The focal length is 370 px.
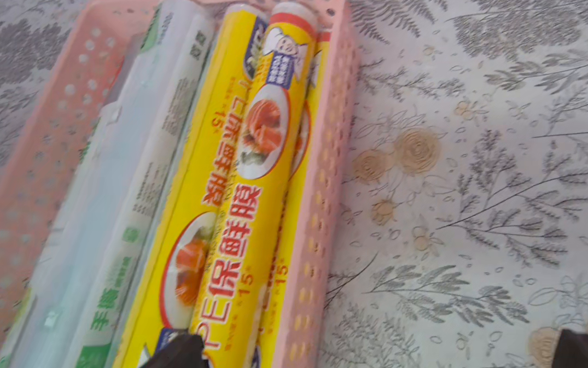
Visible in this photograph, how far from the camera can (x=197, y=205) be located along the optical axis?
10.93 inches

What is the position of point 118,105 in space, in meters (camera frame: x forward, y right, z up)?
(0.335, -0.137, 0.061)

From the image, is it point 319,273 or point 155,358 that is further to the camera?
point 319,273

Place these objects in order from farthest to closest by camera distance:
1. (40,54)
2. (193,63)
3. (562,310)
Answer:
(40,54)
(193,63)
(562,310)

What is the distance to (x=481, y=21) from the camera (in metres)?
0.307

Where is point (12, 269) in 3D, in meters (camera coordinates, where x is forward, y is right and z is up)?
(0.362, -0.218, -0.061)

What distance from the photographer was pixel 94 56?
1.293 ft

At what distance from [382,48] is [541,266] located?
8.88 inches

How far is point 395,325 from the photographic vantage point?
0.262 meters

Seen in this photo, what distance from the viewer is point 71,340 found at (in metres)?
0.293

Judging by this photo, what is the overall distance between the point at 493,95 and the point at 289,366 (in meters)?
0.243

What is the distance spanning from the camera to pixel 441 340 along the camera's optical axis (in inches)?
9.72

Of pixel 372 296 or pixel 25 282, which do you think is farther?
pixel 25 282

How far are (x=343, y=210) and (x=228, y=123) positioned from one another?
0.109 meters

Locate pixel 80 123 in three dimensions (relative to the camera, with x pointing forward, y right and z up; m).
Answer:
(0.391, -0.190, 0.055)

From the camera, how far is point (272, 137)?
0.274 metres

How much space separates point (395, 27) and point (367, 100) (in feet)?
0.265

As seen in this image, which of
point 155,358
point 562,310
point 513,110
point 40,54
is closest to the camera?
point 155,358

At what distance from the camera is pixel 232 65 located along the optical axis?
30.3 cm

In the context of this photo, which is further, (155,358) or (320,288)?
(320,288)

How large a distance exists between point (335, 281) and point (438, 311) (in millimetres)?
81

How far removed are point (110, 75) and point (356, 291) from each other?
311 millimetres

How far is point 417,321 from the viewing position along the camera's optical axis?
10.11 inches
